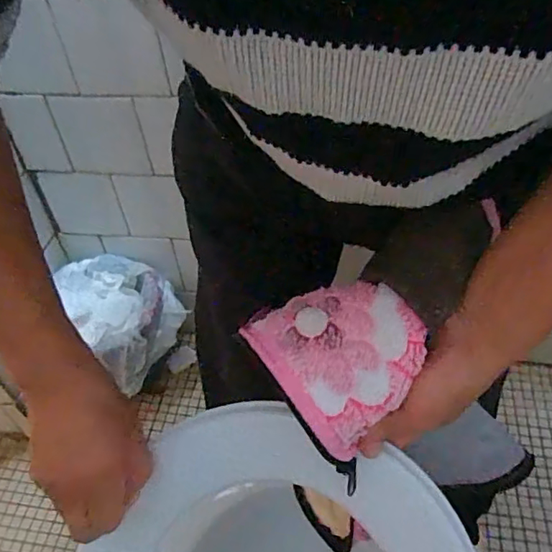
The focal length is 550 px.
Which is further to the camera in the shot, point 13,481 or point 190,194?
point 13,481

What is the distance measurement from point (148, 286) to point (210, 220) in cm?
58.5

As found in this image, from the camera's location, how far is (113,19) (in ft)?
2.79

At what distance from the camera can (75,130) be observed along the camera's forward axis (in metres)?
1.05

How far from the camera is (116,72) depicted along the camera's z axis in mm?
879

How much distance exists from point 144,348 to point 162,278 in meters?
0.16

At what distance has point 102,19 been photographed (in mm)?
840

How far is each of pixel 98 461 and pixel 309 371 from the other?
0.15 m

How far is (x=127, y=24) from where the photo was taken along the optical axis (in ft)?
2.83

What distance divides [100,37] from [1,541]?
2.967 ft

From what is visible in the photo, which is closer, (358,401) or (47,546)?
(358,401)

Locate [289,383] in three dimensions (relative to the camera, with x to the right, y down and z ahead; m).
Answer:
(0.008, 0.068, 0.345)

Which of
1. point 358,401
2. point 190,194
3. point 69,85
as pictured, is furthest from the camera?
point 69,85

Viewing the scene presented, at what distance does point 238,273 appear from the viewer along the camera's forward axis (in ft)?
1.78

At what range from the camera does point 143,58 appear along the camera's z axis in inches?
35.04

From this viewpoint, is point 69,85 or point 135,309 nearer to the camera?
point 69,85

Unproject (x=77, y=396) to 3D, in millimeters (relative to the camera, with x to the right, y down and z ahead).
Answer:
(-133, 80, 364)

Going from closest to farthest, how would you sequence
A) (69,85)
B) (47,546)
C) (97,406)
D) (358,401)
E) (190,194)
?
(358,401)
(97,406)
(190,194)
(69,85)
(47,546)

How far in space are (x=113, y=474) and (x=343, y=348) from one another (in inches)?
6.95

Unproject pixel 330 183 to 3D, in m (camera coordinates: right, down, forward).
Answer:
(0.033, -0.057, 0.336)

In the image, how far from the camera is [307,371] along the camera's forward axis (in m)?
0.34

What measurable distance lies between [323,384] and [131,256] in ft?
2.79

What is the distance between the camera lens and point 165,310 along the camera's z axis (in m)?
1.09
